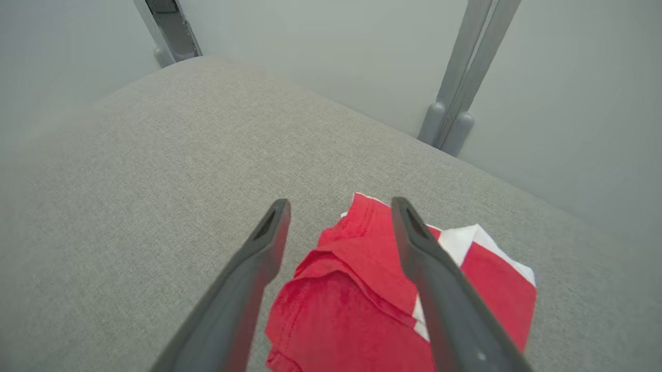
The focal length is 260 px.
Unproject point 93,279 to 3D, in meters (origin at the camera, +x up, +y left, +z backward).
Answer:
(-0.090, 0.223, -0.231)

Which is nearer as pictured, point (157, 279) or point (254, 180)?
point (157, 279)

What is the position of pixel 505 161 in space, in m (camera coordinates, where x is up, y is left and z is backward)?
(0.053, -0.403, -0.579)

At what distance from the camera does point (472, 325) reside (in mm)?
57

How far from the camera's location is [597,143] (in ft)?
1.442

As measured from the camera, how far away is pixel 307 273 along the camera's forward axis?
164mm

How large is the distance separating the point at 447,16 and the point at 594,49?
234 millimetres

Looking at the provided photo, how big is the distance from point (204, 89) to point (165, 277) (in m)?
0.313

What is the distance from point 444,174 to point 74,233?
0.415 metres

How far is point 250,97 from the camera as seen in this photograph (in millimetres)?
397

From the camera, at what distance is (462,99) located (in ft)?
1.797

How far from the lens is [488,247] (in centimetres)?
19.5

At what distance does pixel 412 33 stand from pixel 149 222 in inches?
22.25

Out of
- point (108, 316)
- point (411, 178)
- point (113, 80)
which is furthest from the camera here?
point (113, 80)

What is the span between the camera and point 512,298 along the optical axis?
0.180 metres

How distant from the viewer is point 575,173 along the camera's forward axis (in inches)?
19.56

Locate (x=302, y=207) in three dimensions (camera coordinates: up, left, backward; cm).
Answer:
(-2.4, 2.9, -26.6)

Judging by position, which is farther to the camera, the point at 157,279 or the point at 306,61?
the point at 306,61

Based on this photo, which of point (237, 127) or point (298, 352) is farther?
point (237, 127)

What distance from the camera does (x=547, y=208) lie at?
0.914 feet

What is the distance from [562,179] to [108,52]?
1197 millimetres

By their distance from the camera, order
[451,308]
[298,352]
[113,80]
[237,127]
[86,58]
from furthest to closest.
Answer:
1. [113,80]
2. [86,58]
3. [237,127]
4. [298,352]
5. [451,308]

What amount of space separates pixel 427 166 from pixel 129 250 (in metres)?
0.333
